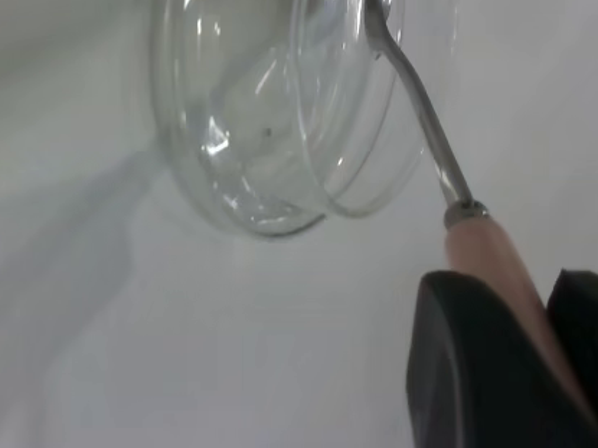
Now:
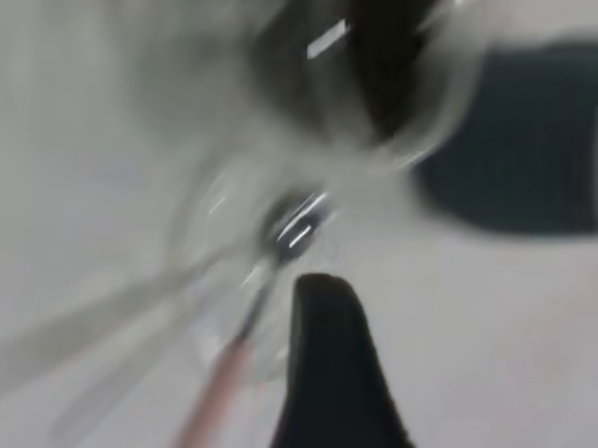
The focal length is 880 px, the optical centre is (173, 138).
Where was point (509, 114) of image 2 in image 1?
out of view
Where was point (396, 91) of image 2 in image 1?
out of view
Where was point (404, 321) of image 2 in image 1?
[464, 80]
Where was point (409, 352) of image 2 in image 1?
[468, 119]
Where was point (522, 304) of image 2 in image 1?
[579, 27]
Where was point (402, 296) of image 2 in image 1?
[464, 44]
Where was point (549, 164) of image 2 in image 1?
out of view
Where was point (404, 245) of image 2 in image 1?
out of view
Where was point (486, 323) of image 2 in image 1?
[546, 60]
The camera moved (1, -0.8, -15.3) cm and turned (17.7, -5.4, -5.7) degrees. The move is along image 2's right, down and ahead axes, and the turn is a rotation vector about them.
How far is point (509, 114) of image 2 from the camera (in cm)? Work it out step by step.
Match in image 1: out of view, so can't triangulate
Depth: about 39.2 cm
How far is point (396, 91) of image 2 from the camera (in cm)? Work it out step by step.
Match in image 1: out of view, so can't triangulate
Depth: about 27.5 cm
